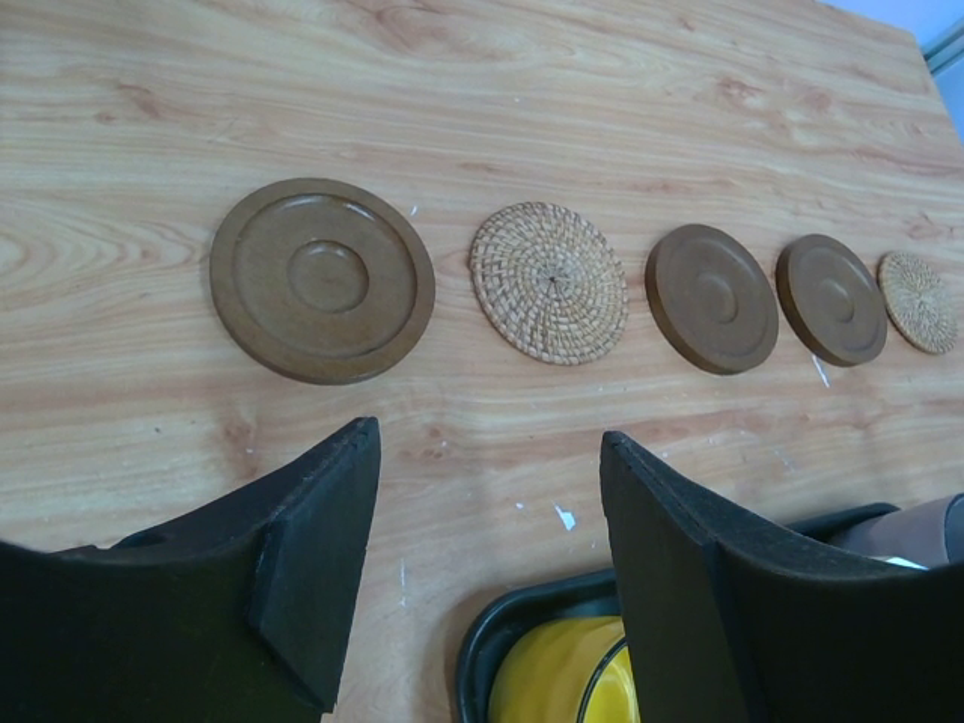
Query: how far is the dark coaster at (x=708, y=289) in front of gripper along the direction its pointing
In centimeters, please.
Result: approx. 22.1 centimeters
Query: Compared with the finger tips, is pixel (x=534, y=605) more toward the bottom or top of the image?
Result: bottom
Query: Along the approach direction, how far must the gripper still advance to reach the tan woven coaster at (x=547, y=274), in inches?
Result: approx. 7.4 inches
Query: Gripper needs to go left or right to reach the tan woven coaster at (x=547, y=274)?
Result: right
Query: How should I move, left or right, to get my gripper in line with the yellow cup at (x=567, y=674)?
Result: right
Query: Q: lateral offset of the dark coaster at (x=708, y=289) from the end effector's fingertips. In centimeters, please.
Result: right 14.5 centimeters
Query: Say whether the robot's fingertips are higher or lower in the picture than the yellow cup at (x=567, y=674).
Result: higher
